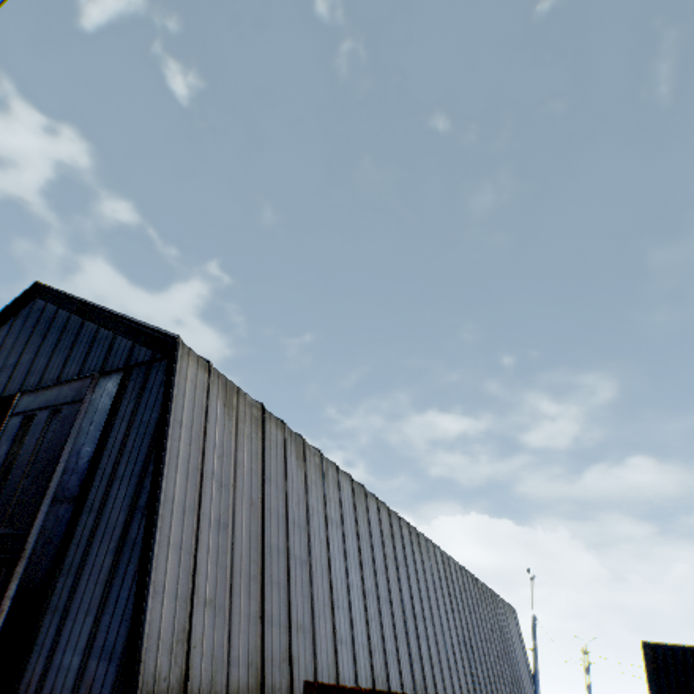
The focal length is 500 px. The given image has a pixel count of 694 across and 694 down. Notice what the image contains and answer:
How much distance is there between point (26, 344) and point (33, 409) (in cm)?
519

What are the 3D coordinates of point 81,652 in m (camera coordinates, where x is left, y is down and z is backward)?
(6.18, 7.05, -10.53)

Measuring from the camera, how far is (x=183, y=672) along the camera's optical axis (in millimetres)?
10200

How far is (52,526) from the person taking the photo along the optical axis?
13.5m

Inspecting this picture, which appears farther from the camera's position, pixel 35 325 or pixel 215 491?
pixel 35 325

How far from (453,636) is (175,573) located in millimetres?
23020

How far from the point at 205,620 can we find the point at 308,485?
25.3 feet

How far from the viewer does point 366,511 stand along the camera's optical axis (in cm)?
2331

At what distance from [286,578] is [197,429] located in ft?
18.4

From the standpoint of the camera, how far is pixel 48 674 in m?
10.6

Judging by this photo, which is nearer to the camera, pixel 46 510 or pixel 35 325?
pixel 46 510

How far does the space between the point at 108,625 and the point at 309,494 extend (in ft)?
30.1

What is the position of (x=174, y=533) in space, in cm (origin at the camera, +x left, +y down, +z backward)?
(426, 457, -1165)

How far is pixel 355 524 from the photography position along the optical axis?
70.9 ft

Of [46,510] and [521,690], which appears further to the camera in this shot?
[521,690]

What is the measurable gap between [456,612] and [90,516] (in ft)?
83.4

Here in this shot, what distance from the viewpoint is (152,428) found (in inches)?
545

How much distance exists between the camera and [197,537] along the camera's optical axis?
12230 millimetres

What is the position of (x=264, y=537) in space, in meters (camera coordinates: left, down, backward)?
(2.59, 5.85, -14.82)

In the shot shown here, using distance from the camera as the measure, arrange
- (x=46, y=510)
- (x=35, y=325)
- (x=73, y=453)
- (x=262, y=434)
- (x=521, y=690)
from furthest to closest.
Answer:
1. (x=521, y=690)
2. (x=35, y=325)
3. (x=262, y=434)
4. (x=73, y=453)
5. (x=46, y=510)

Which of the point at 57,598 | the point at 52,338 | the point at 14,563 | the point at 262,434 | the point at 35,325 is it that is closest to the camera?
the point at 57,598

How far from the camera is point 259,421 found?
1747cm

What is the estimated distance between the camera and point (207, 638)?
36.9 ft
